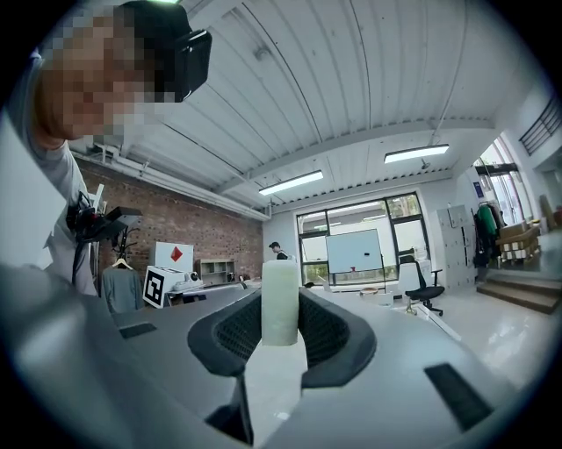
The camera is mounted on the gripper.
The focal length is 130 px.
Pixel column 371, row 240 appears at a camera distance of 266 cm.
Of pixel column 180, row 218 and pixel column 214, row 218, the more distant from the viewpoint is pixel column 214, row 218.
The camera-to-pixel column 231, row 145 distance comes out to 176 cm.
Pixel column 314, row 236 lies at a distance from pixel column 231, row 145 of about 319 cm.
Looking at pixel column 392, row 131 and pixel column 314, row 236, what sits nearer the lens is pixel column 392, row 131.
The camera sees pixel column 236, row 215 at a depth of 352 cm.
